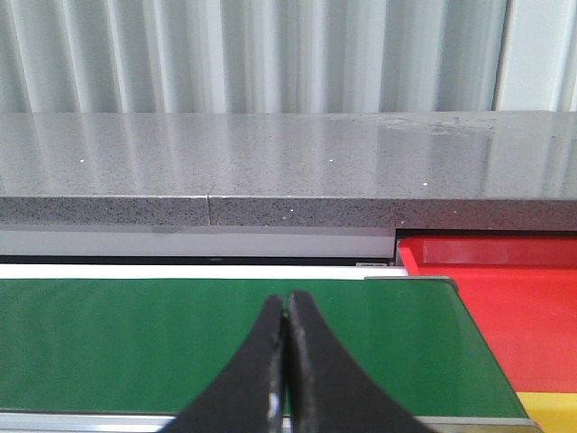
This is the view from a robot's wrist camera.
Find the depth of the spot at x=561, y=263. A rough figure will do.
0.53 m

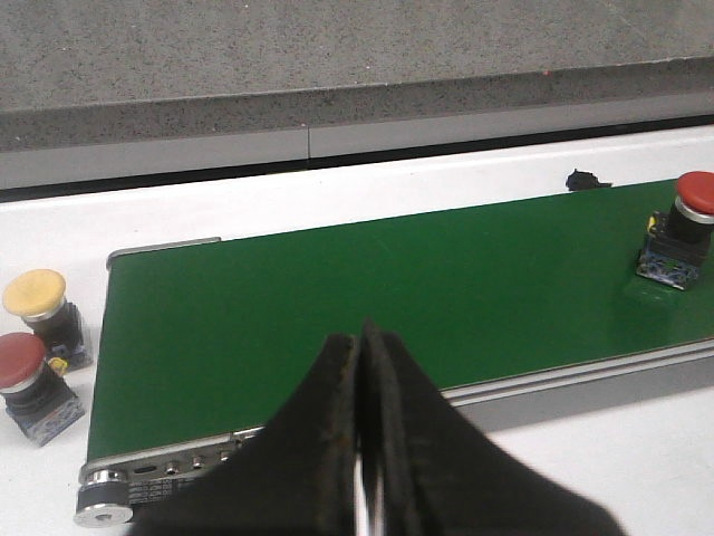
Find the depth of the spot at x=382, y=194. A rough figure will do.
0.55 m

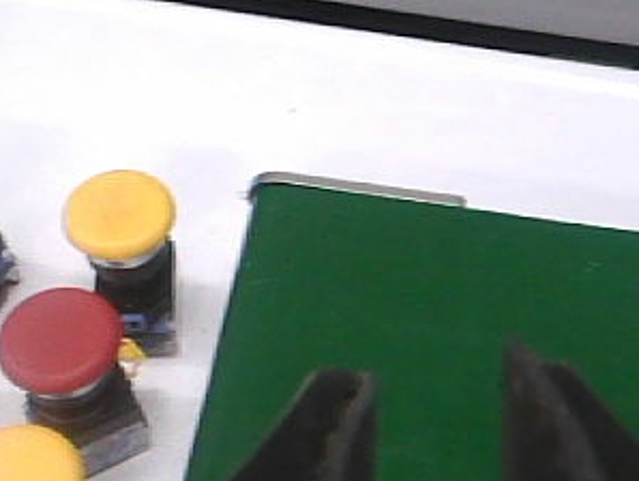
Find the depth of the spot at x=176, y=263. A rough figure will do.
0.42 m

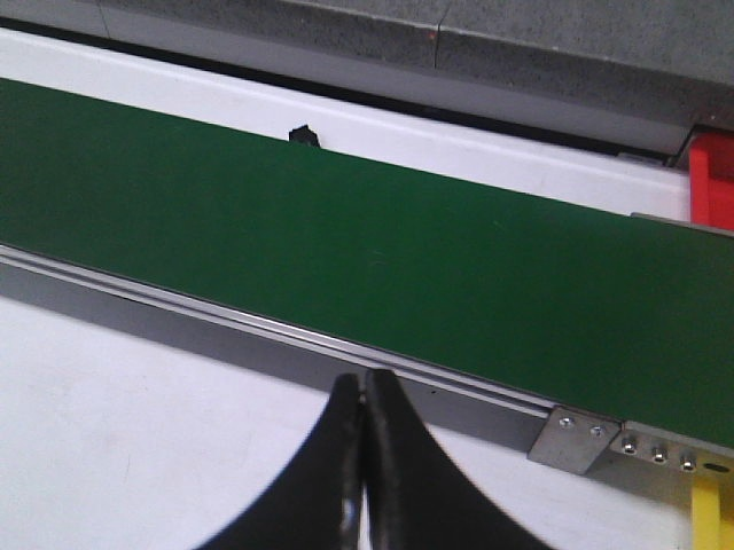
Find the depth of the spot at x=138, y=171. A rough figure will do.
0.40 m

